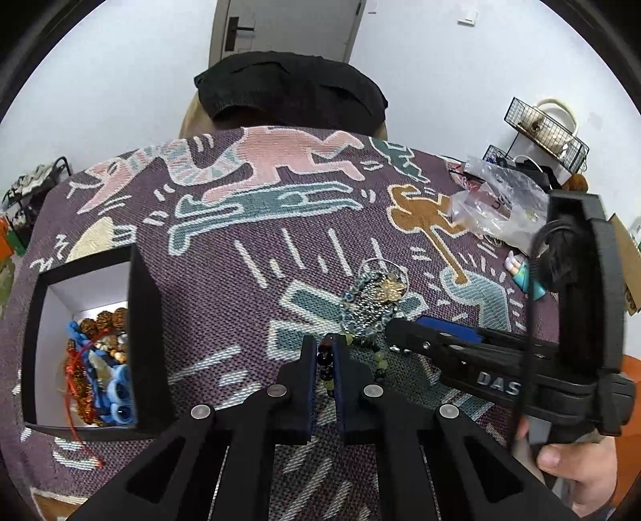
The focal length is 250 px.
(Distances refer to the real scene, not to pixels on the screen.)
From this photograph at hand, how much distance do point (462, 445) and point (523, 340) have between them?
134 mm

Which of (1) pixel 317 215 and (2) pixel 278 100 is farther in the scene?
(2) pixel 278 100

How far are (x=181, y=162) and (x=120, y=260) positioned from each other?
23.0 cm

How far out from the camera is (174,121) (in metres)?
1.04

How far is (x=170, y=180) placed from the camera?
26.6 centimetres

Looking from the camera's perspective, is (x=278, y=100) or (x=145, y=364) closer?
(x=145, y=364)

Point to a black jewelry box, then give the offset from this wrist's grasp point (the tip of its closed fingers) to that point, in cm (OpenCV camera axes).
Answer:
(144, 337), offset (-10.4, -0.1, -1.7)

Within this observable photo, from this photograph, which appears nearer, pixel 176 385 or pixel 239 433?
pixel 239 433

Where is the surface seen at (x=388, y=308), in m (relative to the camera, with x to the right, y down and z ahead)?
(0.056, 0.025, 0.202)

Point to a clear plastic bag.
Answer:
[500,204]

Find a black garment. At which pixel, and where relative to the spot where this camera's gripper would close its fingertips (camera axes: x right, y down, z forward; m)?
(292, 92), offset (-0.071, -0.469, 0.323)

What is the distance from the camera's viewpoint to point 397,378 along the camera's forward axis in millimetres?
172

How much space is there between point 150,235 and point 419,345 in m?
0.26

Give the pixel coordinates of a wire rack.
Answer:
(545, 132)

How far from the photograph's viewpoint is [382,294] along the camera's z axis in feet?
0.66

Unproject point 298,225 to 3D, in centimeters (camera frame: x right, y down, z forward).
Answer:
(-2.5, -5.6, 25.2)

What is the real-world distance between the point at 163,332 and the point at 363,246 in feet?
0.67

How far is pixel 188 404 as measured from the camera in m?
0.13

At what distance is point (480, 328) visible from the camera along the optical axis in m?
0.17

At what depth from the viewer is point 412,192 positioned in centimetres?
35.3

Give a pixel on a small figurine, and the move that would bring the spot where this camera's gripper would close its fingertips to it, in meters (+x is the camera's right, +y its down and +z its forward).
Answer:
(525, 273), offset (0.292, -0.043, 0.137)

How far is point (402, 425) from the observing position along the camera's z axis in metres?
0.06
